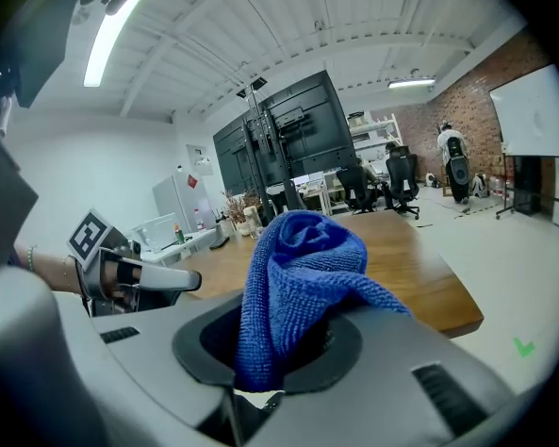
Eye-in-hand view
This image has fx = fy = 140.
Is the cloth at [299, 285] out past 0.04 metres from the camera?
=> Yep.
